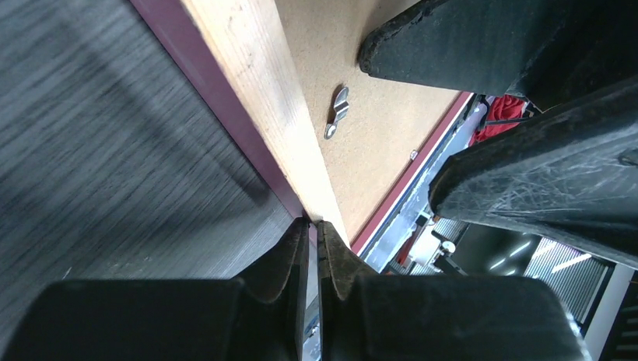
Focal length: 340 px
Operator: From where the camera sits, does the spot at <22, 65> lie nearer than the spot at <520, 92>? (Y/N)
Robot: Y
Operator: Okay, how far behind the spot at <581, 110> does the spot at <368, 99> sit? Round it. Answer in a sentence.
Robot: The spot at <368, 99> is 9cm farther back.
Operator: Which object, the spot at <281, 117> or the spot at <627, 61>, has more distance to the camera? Answer in a sentence.
Robot: The spot at <627, 61> is the more distant one.
